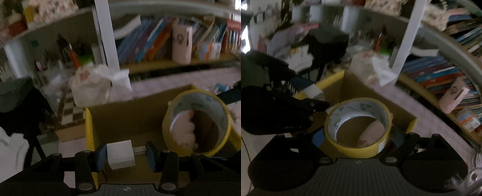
which farther the point at column 92, row 75 or the small white charger block at column 120, row 155 = the point at column 92, row 75
the open yellow box at column 89, row 130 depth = 233 mm
nearest pick (the point at column 190, row 21, the point at column 75, row 36) = the point at column 190, row 21
real distance the small white charger block at column 120, row 155 to the open yellow box at column 89, row 130 = 113 mm
the point at column 135, row 102 to the pink soft toy at column 186, row 130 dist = 119 mm
